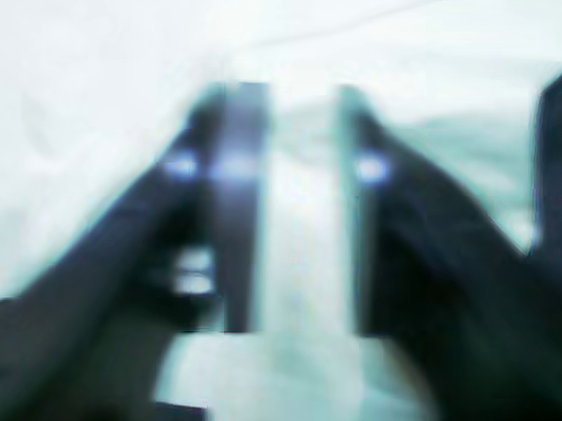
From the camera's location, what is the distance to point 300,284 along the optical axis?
192mm

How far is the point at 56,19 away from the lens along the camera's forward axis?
239 millimetres

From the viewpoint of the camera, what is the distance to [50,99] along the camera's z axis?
238 millimetres

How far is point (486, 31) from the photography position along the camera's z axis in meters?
0.177

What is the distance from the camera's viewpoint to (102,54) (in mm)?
229

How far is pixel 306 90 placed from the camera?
0.650 feet

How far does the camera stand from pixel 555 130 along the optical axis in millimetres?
169

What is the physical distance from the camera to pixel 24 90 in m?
0.243

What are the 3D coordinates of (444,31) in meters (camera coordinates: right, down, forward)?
(0.053, -0.058, 0.181)

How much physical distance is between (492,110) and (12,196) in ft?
0.621

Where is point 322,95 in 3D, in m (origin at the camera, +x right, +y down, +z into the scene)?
(0.014, -0.040, 0.196)

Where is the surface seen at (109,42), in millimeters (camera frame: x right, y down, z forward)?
(-68, -67, 228)

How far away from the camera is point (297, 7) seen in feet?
0.658
